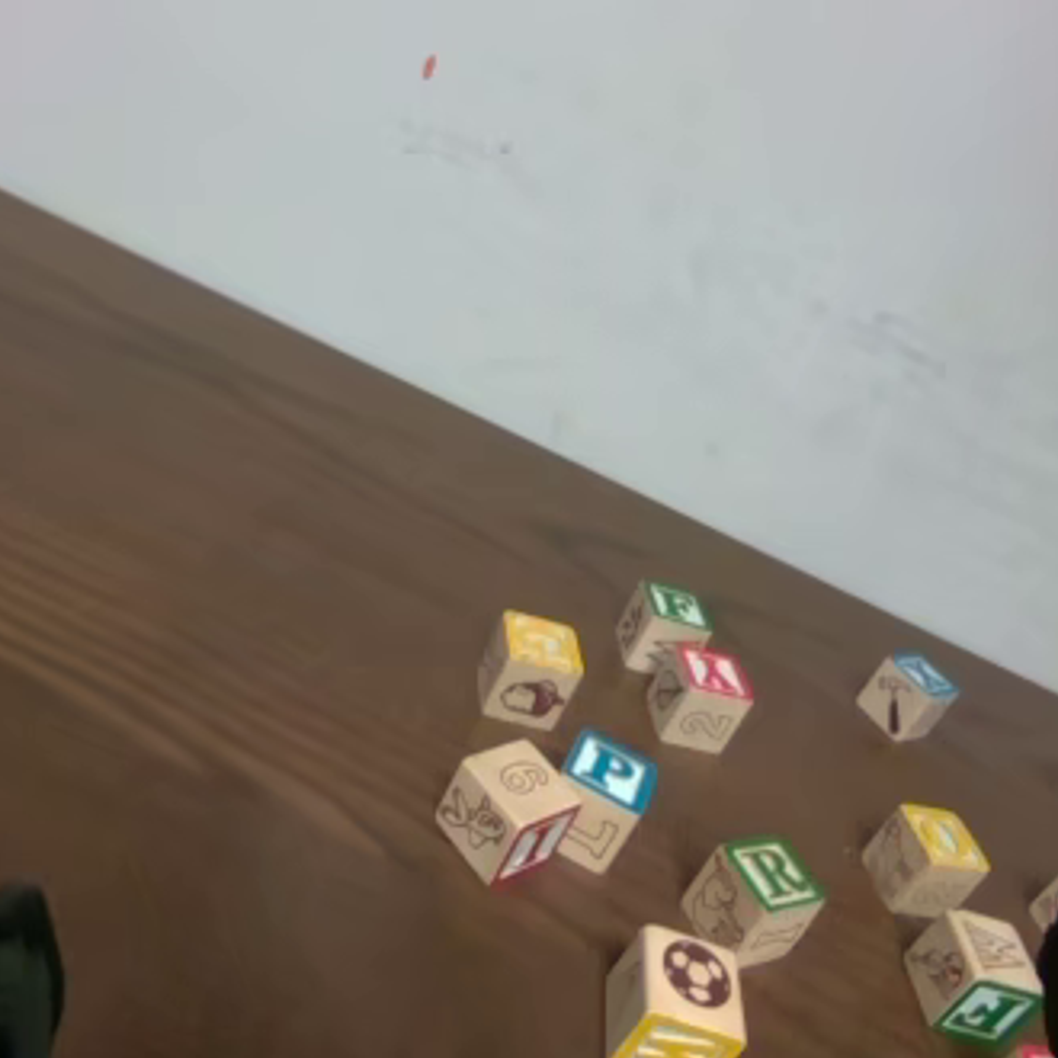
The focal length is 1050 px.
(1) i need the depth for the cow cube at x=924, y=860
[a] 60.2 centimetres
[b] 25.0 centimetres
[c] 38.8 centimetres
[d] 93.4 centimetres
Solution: [c] 38.8 centimetres
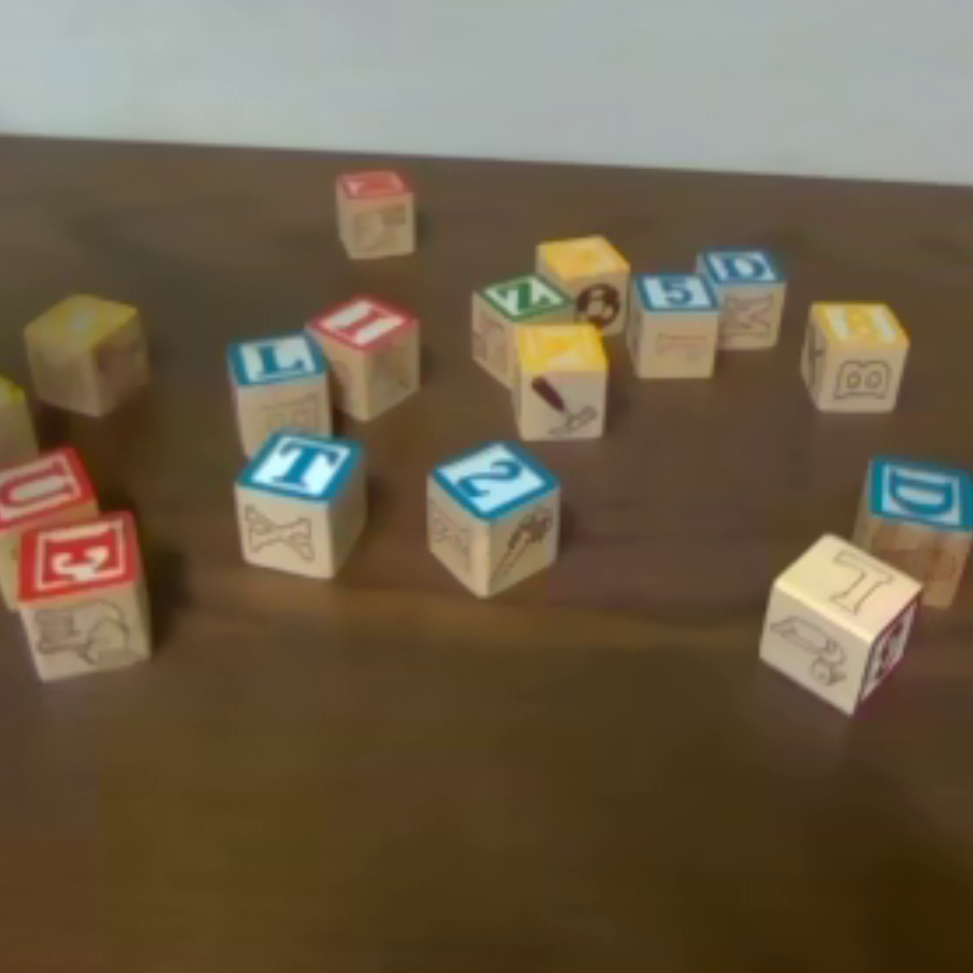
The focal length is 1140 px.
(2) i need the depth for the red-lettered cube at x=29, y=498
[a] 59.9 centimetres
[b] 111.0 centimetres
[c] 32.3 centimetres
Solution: [c] 32.3 centimetres
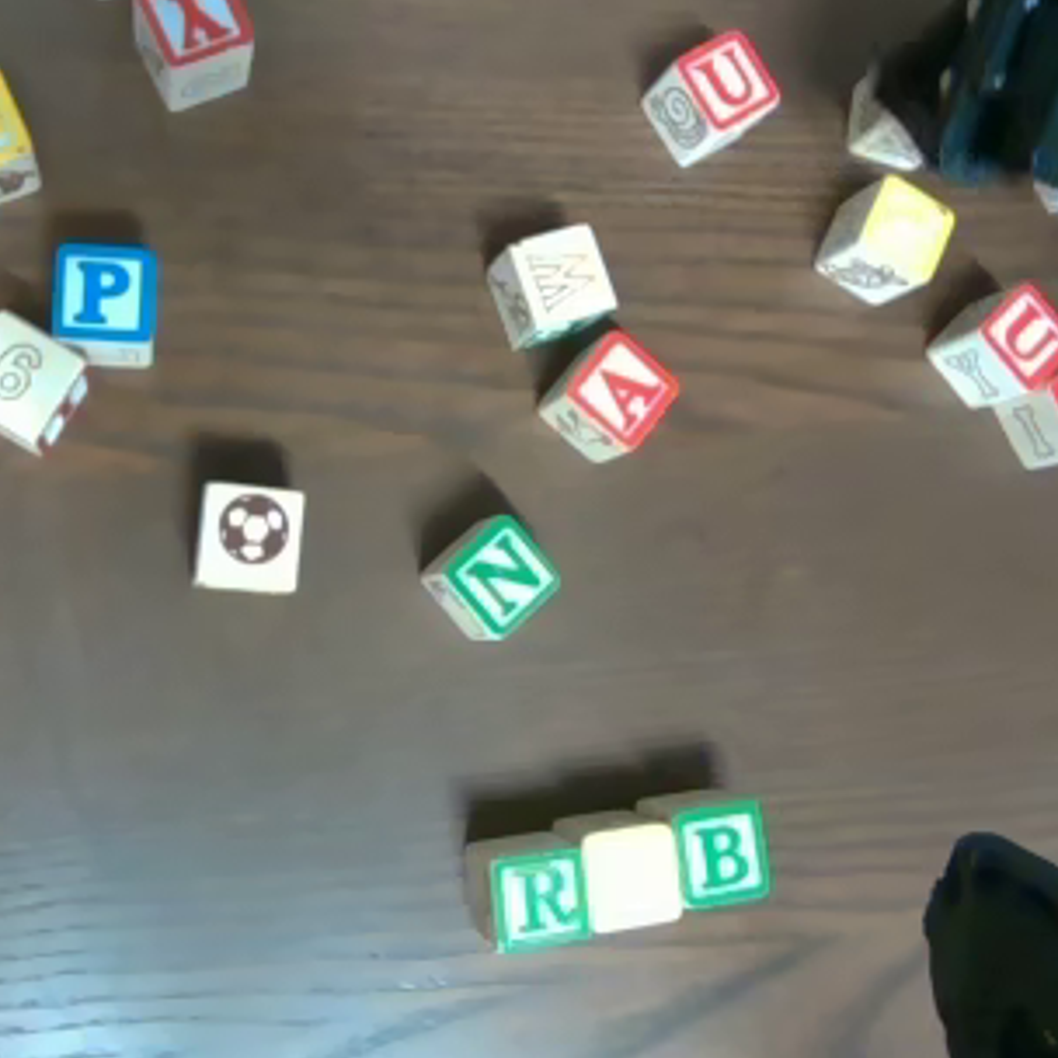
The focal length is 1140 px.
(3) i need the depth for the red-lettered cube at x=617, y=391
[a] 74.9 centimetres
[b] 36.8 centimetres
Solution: [b] 36.8 centimetres
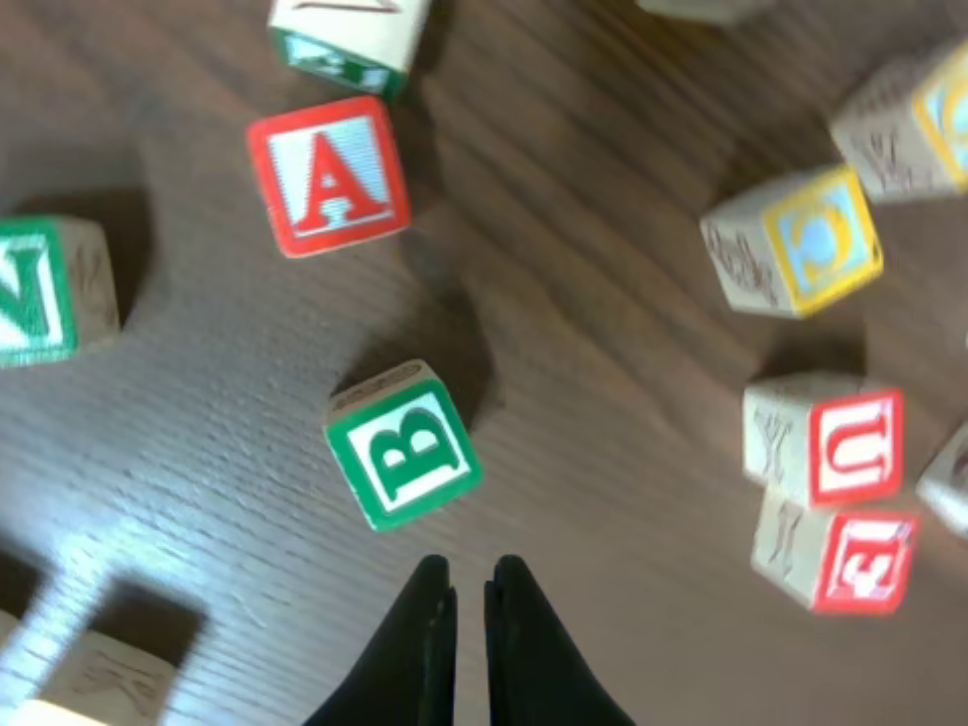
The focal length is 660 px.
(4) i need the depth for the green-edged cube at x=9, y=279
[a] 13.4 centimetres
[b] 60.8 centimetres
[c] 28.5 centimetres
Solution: [a] 13.4 centimetres
